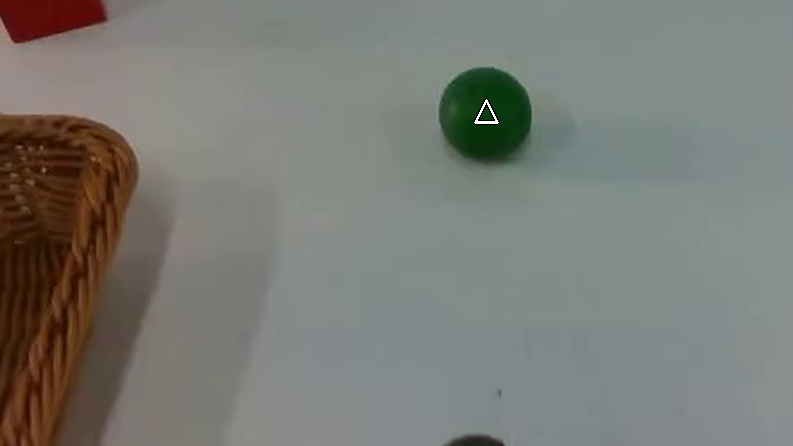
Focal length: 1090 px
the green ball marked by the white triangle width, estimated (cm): 4.3
